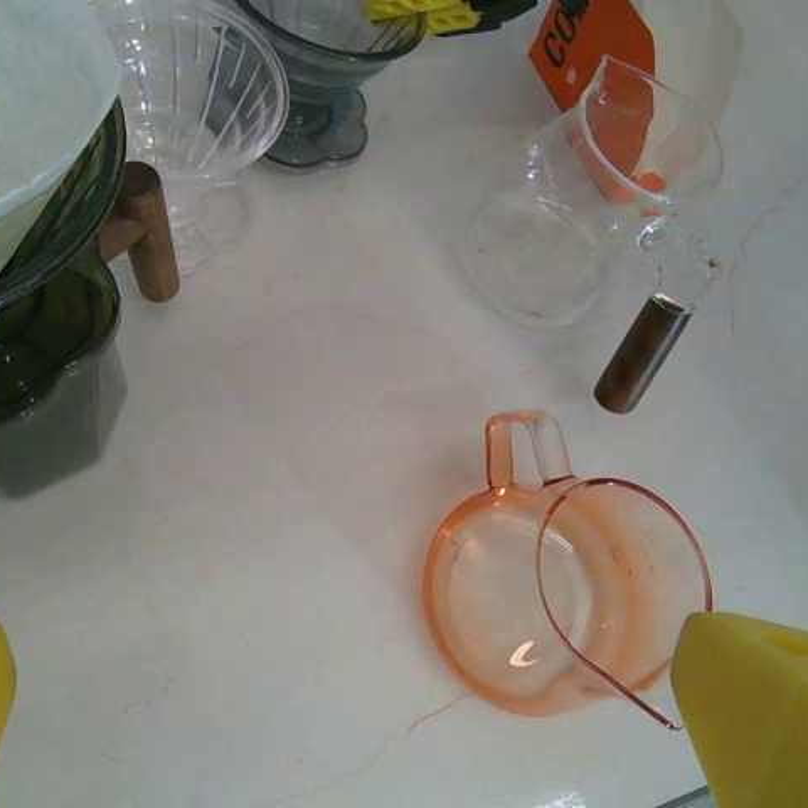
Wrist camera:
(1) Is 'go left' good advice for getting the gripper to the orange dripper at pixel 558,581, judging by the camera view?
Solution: no
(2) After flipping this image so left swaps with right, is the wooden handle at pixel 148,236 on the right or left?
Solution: right
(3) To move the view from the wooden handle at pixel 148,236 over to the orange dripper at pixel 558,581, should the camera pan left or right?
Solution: right
